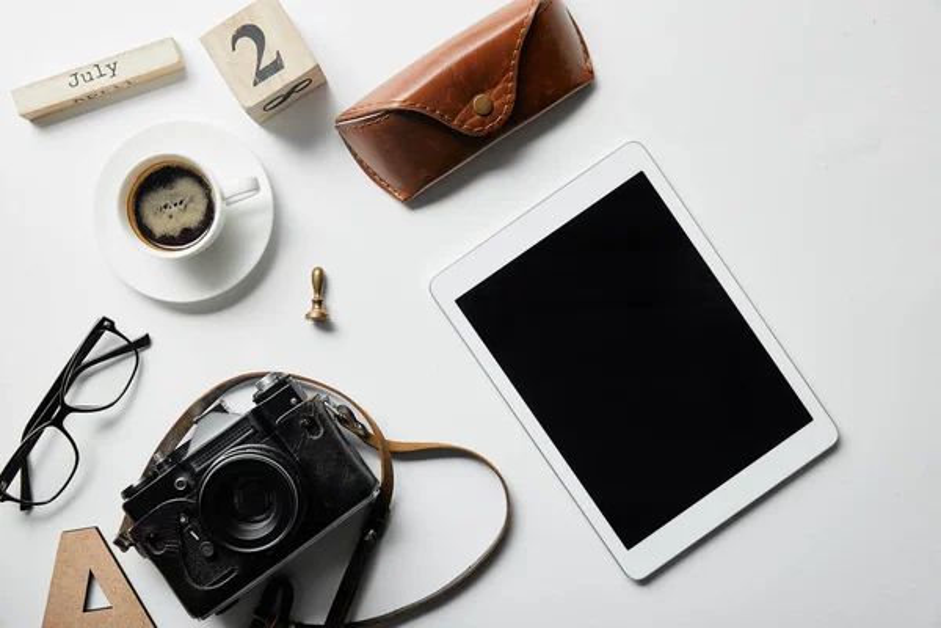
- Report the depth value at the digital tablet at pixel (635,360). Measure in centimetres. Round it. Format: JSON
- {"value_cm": 79}
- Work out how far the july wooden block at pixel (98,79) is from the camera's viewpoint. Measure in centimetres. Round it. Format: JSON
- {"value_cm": 79}
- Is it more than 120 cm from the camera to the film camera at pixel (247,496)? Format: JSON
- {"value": false}
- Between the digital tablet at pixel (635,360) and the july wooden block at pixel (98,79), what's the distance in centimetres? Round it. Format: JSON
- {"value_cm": 38}
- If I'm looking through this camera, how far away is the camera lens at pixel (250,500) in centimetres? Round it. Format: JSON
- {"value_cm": 76}
